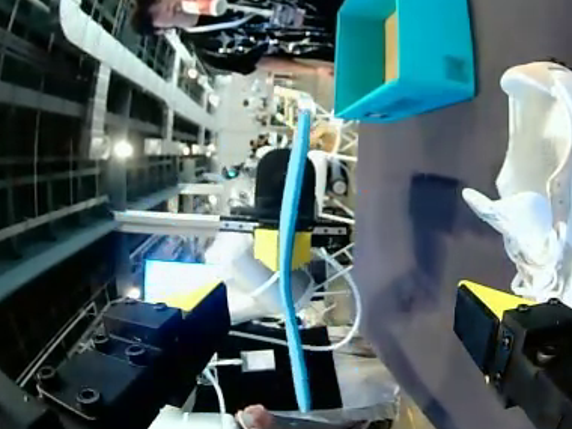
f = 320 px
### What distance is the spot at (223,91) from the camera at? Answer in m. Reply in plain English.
Seen from the camera, the spot at (223,91) lies at a depth of 7.2 meters.

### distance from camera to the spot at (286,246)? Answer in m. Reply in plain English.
The camera sees the spot at (286,246) at a depth of 0.2 meters.

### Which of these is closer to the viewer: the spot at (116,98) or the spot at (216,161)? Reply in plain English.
Of the spot at (116,98) and the spot at (216,161), the one in front from the camera's view is the spot at (116,98).

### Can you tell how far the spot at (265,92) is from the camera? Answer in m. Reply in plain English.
The distance between the lens and the spot at (265,92) is 7.0 meters.

